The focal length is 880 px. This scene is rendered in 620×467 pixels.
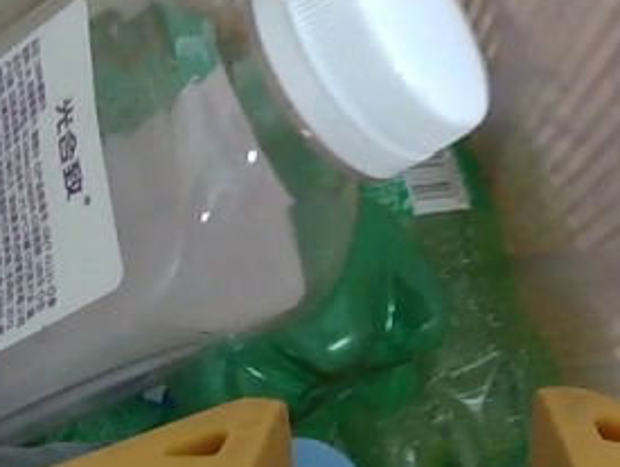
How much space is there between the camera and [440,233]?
0.228 meters

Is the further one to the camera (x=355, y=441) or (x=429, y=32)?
(x=355, y=441)

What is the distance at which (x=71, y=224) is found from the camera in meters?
0.145

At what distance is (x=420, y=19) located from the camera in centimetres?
13.1

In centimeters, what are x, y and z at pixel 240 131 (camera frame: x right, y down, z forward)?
(-1.1, -1.6, 14.1)

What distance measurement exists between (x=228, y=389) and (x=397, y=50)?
8.7cm

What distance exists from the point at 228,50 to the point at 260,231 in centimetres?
3.0

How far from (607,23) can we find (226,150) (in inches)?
2.86

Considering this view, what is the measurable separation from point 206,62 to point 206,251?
0.030 m

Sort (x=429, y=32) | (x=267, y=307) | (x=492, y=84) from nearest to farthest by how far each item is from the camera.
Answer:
(x=429, y=32) < (x=267, y=307) < (x=492, y=84)

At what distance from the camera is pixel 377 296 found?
18.2cm

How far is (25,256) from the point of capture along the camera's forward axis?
0.496 ft

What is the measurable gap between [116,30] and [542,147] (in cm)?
10.6

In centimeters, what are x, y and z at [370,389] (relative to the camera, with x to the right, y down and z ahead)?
(1.4, 3.5, 20.6)

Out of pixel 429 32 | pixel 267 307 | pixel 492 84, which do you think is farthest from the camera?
pixel 492 84

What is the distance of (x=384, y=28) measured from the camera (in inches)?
4.94

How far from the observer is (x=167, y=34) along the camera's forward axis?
147mm

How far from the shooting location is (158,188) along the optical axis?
14.1 cm

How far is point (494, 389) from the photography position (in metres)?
0.222

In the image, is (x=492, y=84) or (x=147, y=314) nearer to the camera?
(x=147, y=314)

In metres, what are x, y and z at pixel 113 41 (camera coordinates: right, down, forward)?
(-0.033, -0.033, 0.150)

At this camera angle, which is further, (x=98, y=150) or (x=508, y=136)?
(x=508, y=136)
